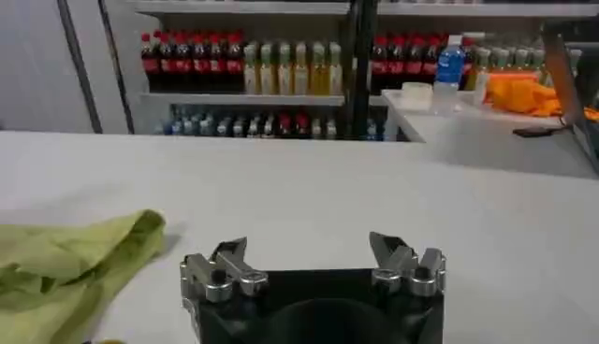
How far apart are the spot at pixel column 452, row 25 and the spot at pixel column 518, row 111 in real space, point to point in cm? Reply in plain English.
About 76.2 centimetres.
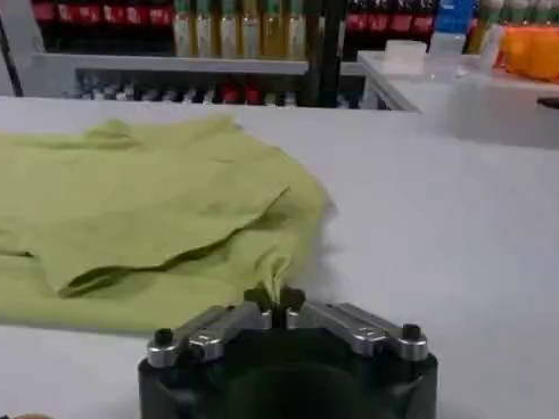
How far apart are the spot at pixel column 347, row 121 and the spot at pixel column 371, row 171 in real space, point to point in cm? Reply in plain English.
About 15.0 centimetres.
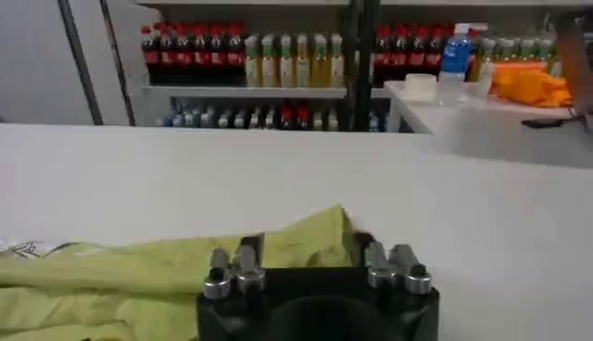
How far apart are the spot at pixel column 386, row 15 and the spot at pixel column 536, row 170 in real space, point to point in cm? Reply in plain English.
About 115.7 centimetres.
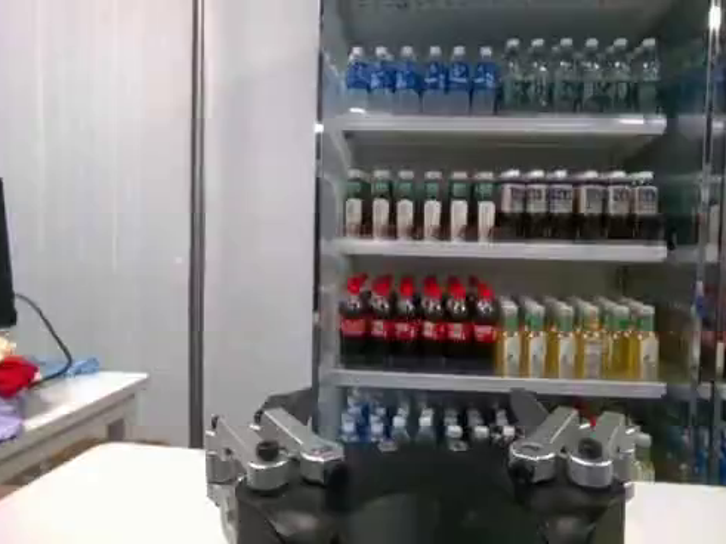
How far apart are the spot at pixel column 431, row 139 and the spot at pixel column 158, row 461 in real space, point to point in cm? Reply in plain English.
About 113.6 centimetres.
